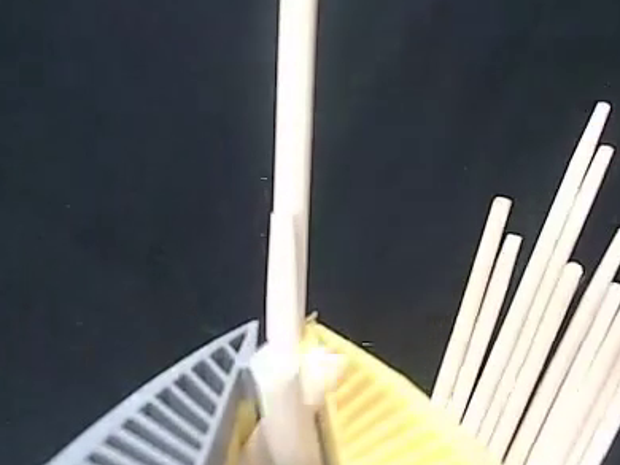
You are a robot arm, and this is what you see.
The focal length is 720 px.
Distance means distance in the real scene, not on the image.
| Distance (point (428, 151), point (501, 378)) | 7.7 cm |
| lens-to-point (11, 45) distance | 24.6 cm |
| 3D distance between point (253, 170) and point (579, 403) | 12.9 cm |
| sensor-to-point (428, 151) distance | 23.8 cm |
